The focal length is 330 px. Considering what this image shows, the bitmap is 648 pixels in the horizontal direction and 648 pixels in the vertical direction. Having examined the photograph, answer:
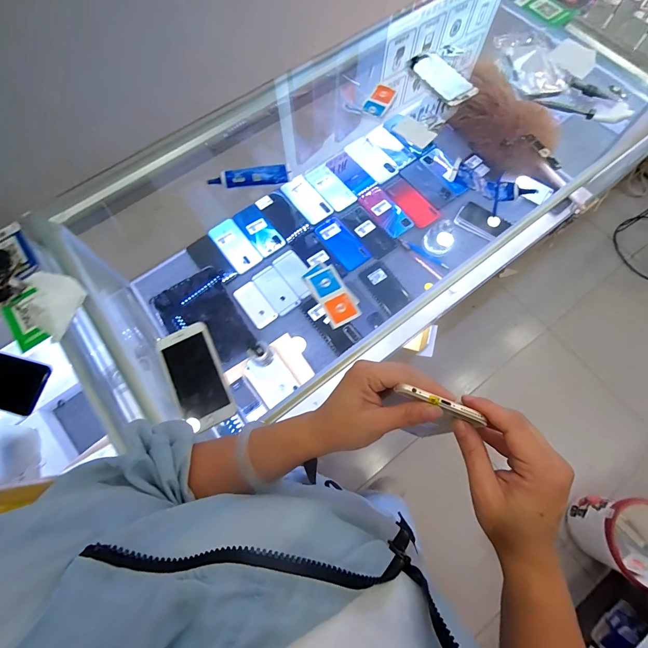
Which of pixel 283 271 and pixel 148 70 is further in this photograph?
pixel 148 70

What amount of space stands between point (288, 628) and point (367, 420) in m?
0.137

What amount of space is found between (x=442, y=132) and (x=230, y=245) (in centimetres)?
69.8

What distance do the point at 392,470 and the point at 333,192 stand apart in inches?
39.43

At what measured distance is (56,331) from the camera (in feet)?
1.548

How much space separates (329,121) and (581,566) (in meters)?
2.347

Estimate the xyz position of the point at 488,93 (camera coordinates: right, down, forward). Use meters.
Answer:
(0.432, -0.606, 0.859)

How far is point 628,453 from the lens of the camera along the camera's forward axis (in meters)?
1.266

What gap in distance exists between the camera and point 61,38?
67.2 cm

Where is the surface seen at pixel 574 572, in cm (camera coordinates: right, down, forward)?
(87.9, 87.4, 114.6)

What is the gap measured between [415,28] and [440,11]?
0.164 m

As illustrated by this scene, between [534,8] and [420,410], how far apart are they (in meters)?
0.973

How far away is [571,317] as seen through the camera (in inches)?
55.65

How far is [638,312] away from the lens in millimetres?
1385

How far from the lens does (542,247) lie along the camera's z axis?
1385 millimetres

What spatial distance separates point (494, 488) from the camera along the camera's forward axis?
0.238 meters

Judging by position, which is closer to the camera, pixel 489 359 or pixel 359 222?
pixel 359 222

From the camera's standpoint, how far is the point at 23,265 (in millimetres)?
536

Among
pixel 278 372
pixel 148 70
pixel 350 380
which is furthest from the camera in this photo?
pixel 148 70

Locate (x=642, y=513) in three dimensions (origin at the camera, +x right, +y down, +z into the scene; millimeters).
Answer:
(1045, 624, 1073)

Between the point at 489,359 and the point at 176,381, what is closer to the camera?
the point at 176,381

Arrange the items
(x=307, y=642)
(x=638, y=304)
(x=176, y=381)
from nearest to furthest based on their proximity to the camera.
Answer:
(x=307, y=642)
(x=176, y=381)
(x=638, y=304)

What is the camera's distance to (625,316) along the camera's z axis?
4.543 feet
